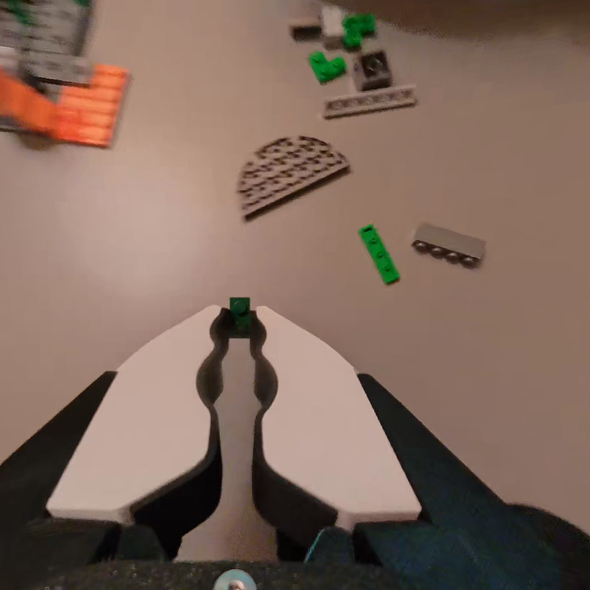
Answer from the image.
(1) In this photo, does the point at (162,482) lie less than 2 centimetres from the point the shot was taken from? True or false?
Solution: false
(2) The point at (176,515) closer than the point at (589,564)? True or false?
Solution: true
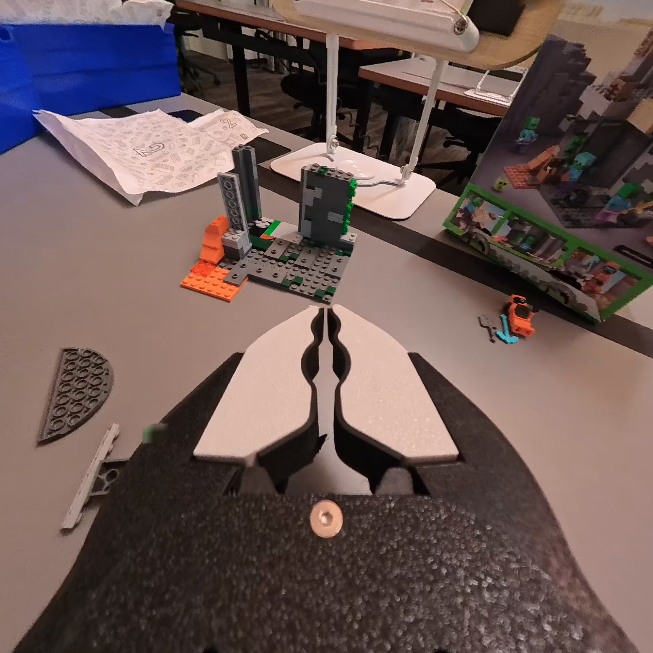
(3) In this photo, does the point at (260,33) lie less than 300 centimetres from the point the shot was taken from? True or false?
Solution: true
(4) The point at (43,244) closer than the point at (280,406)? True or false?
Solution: false
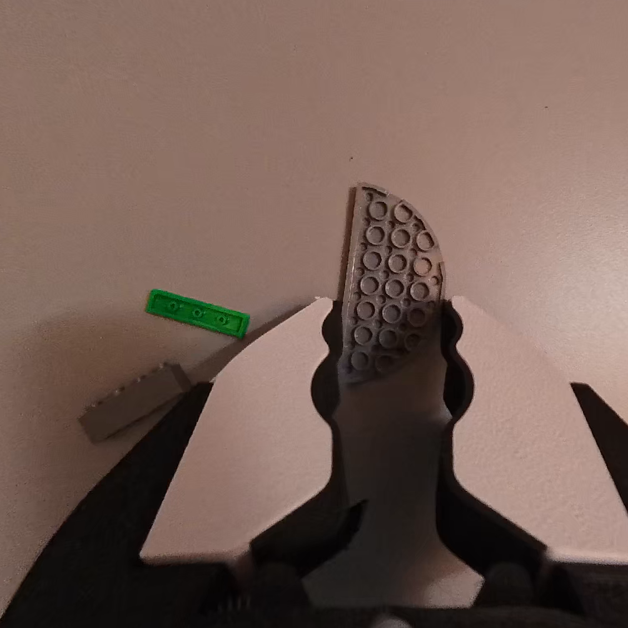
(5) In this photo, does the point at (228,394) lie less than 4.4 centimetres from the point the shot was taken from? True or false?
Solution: false
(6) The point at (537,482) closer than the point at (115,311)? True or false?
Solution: true
